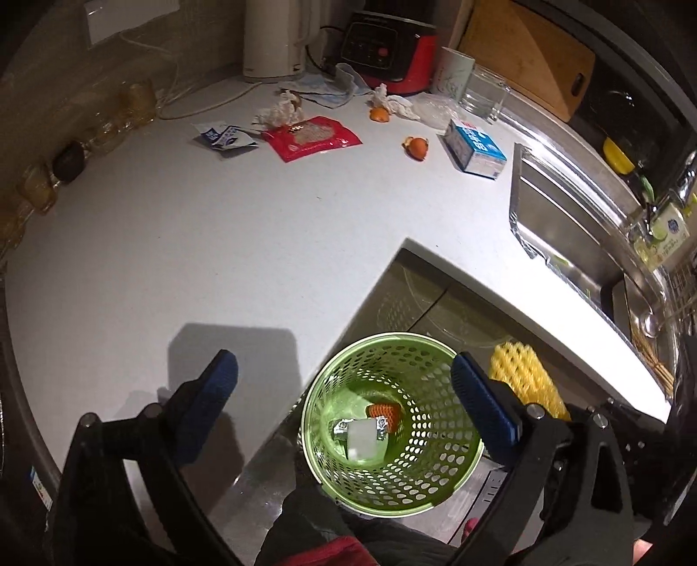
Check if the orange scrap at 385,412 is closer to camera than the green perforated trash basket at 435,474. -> No
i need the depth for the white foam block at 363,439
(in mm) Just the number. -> 503
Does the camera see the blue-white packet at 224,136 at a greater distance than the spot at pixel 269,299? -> Yes
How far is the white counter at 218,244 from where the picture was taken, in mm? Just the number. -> 230
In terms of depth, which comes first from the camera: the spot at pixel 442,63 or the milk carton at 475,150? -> milk carton at 475,150
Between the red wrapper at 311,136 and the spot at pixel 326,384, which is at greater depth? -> spot at pixel 326,384
